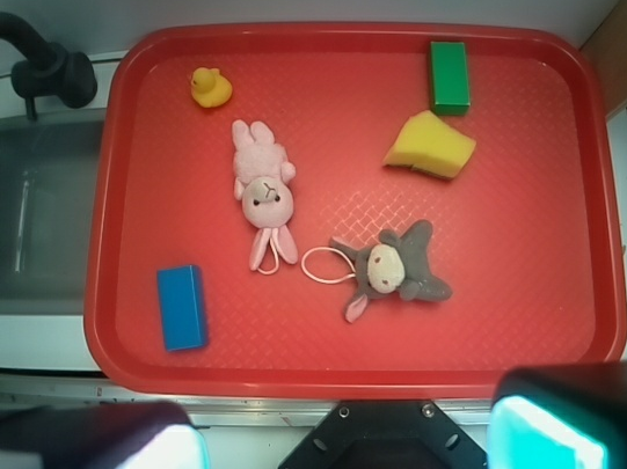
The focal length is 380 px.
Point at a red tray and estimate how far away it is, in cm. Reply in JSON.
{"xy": [603, 219], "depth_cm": 29.8}
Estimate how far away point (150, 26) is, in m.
0.321
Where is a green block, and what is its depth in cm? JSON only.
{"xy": [449, 75], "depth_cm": 31.2}
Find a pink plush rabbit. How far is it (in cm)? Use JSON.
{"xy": [263, 190], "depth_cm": 27.5}
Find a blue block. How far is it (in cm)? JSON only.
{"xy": [182, 307], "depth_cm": 28.7}
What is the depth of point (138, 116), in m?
0.324
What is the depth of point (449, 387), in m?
0.275
